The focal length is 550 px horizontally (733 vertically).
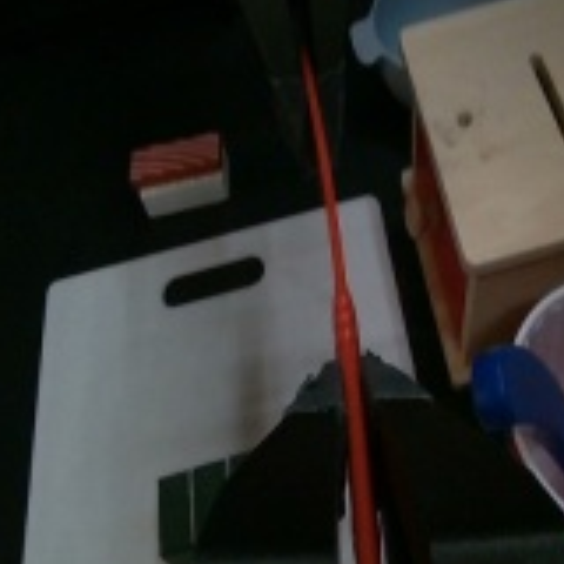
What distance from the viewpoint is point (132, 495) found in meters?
0.352

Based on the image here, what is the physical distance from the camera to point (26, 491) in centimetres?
36.7

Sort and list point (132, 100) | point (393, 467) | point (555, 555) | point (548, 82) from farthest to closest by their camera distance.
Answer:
1. point (132, 100)
2. point (548, 82)
3. point (393, 467)
4. point (555, 555)

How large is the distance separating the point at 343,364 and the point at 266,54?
0.127 m

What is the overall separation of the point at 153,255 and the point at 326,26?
25.4 cm

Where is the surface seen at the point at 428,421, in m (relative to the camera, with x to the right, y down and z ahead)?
(0.027, 0.019, 0.099)

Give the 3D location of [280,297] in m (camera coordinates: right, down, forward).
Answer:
(-0.001, 0.009, 0.402)

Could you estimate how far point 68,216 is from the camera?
0.474m

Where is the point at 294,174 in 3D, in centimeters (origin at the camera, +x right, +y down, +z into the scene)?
(1.1, -6.5, 45.3)

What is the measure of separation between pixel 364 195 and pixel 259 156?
96mm

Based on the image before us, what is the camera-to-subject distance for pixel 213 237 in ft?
1.435

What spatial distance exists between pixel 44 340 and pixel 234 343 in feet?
0.478

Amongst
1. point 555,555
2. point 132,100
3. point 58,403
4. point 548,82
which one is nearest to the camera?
point 555,555

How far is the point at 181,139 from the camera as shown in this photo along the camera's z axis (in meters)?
0.495

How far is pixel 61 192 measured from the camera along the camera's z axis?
489mm

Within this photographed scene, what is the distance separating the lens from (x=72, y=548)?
34.4 centimetres

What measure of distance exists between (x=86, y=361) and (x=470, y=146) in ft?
0.931

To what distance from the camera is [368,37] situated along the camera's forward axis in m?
0.472

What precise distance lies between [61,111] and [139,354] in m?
0.234

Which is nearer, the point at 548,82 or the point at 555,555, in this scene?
the point at 555,555

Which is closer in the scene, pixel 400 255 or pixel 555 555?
pixel 555 555

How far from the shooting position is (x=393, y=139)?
0.453 meters

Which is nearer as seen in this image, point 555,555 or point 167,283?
point 555,555
